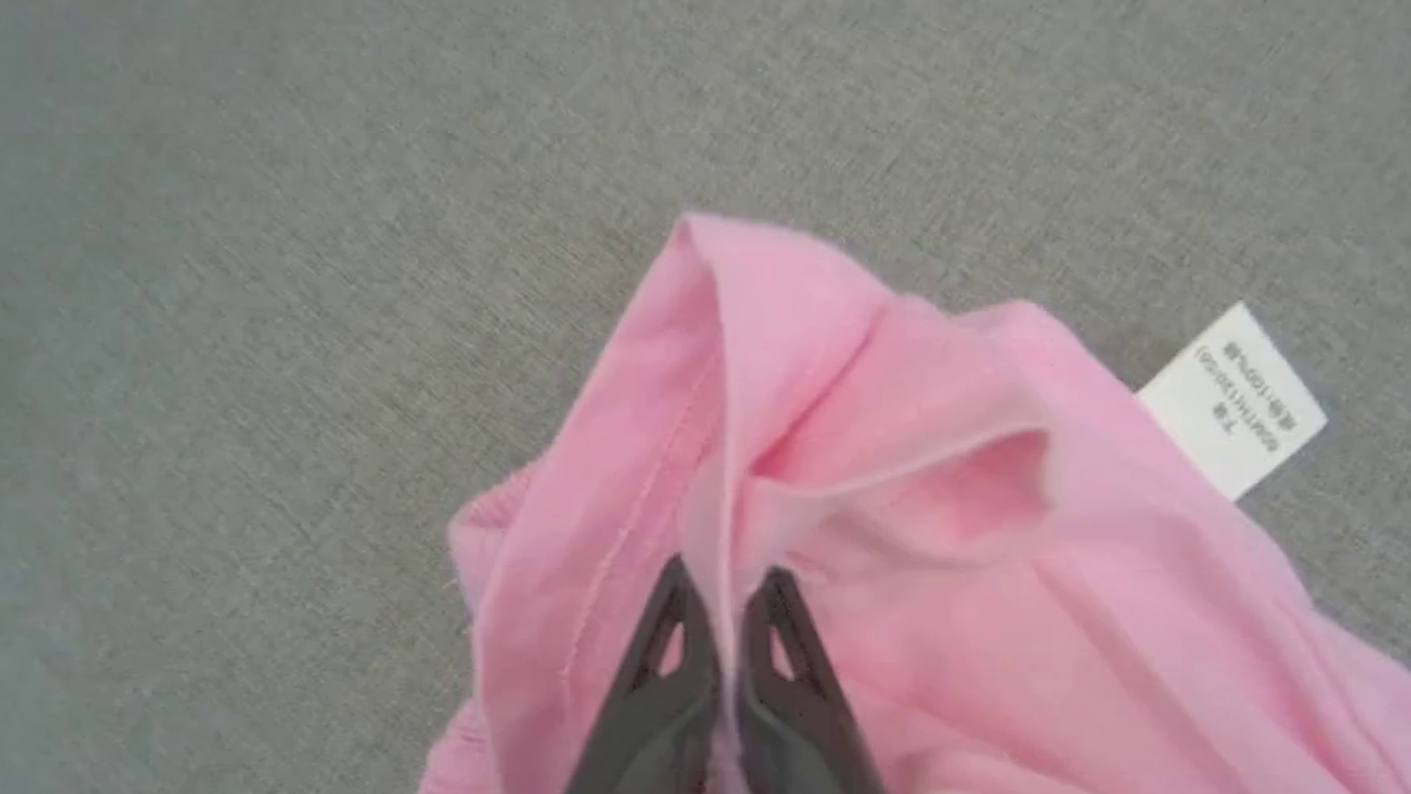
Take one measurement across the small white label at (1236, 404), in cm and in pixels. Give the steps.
Real size ≈ 2.8 cm
Endpoints: (1186, 344), (1284, 462)
Apparent size = sqrt((1284 - 1186)^2 + (462 - 344)^2) = 153 px
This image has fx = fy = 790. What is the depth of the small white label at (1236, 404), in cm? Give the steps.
Depth = focal length * real size / apparent size = 790 * 2.8 / 153 = 14.5 cm
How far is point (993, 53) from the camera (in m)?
0.175
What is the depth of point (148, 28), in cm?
23.0
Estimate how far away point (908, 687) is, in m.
0.131
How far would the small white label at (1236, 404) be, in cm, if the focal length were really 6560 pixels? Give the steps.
Depth = focal length * real size / apparent size = 6560 * 2.8 / 153 = 120.1 cm
